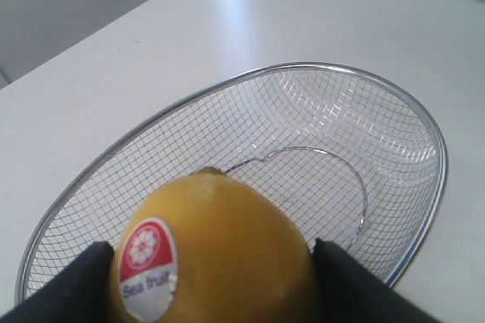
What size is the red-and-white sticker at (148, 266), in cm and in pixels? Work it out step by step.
Physical size ≈ 2.3 cm
Edges: (148, 219), (148, 322)
Size in pixels = 322 - 219 = 103 px
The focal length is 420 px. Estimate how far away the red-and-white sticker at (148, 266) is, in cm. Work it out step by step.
Distance = focal length * physical size / size in pixels = 420 * 2.3 / 103 = 9.4 cm
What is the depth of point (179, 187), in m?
0.108
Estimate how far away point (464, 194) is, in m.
0.327
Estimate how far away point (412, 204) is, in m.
0.286
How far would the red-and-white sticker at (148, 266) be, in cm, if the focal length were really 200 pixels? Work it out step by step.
Distance = focal length * physical size / size in pixels = 200 * 2.3 / 103 = 4.5 cm
